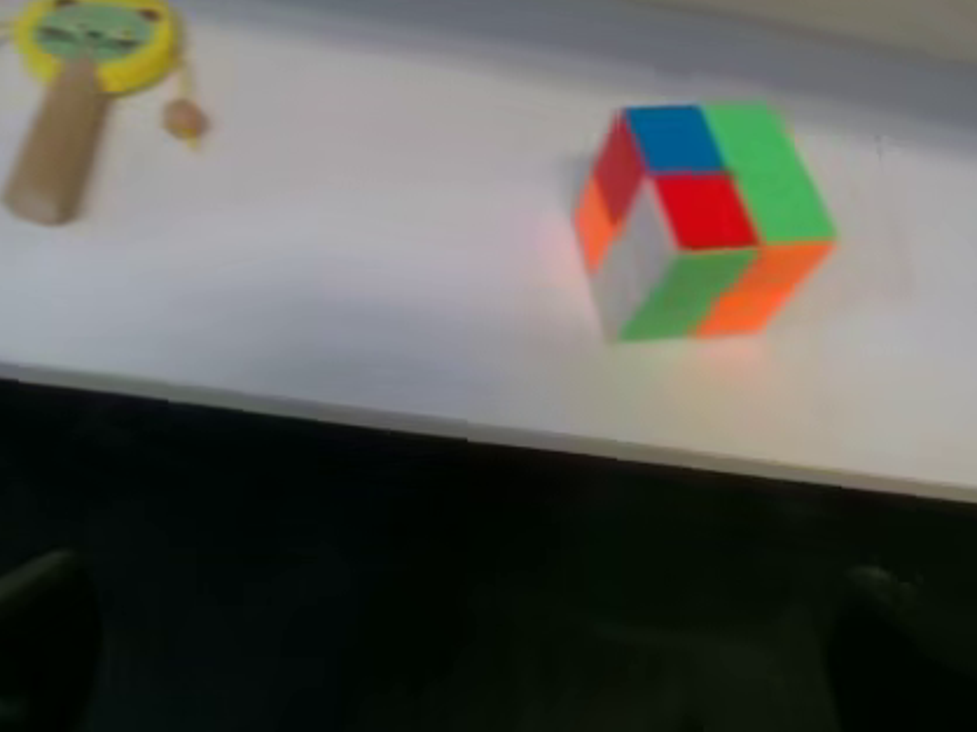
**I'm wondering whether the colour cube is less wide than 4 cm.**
no

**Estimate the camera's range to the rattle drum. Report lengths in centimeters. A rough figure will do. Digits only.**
24

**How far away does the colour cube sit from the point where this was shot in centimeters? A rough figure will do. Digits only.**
20

